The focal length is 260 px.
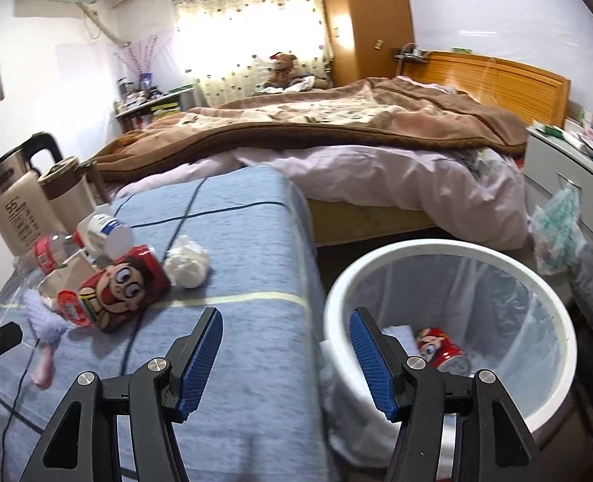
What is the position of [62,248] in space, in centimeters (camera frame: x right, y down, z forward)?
(-33.2, 0.8, 25.7)

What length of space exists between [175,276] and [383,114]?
2.667ft

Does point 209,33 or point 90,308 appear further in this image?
point 209,33

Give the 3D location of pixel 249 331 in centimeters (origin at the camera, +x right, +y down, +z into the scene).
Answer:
(-3.5, 6.7, 18.1)

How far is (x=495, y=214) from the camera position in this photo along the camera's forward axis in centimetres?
58.3

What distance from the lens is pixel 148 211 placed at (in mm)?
358

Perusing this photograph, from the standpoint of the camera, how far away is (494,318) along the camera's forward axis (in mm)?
234

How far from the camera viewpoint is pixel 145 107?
1.937m

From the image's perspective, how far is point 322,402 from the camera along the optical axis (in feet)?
0.500

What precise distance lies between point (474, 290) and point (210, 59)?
9.223 ft

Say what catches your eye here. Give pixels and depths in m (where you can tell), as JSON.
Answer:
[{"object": "brown blanket", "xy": [328, 125], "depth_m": 0.568}, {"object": "white cabinet", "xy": [567, 163]}, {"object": "white bin", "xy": [445, 247], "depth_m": 0.268}]

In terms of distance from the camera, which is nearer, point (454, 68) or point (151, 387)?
point (151, 387)

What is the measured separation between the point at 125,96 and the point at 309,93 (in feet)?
6.086

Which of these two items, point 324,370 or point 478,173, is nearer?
point 324,370

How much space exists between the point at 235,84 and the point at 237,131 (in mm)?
2163

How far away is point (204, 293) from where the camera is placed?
8.43 inches

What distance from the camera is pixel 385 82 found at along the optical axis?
139.6cm

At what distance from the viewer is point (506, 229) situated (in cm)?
58.5
